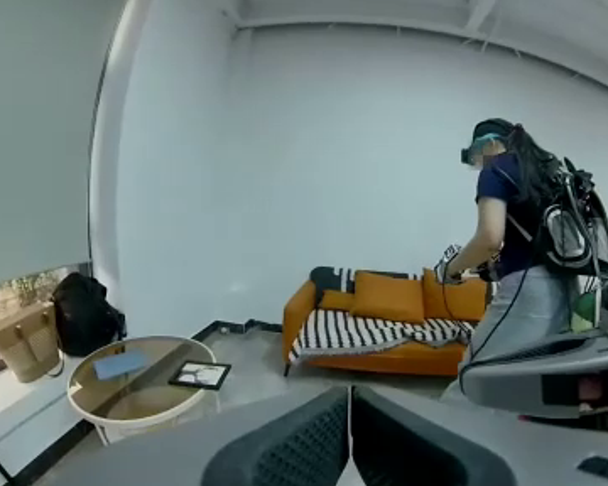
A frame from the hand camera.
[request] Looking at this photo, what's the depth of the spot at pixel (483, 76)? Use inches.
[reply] approx. 69.0 inches
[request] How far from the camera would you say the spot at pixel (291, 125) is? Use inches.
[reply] approx. 85.5 inches
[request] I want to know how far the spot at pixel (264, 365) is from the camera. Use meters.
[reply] approx. 1.870 meters
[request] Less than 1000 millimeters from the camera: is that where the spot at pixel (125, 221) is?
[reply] no
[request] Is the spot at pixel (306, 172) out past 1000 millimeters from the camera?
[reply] yes
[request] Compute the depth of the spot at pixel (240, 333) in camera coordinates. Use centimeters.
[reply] approx. 240.2 centimeters
